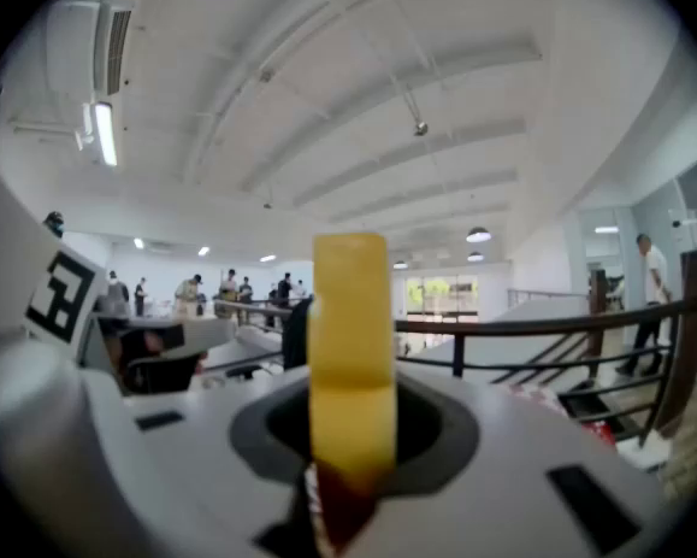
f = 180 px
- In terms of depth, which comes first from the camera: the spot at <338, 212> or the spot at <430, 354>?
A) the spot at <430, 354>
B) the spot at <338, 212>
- A)
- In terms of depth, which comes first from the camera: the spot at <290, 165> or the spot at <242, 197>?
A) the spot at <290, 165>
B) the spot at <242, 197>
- A)
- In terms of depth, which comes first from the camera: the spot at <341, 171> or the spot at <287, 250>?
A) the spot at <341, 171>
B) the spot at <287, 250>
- A)
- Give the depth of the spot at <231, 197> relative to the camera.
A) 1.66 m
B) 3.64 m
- B)
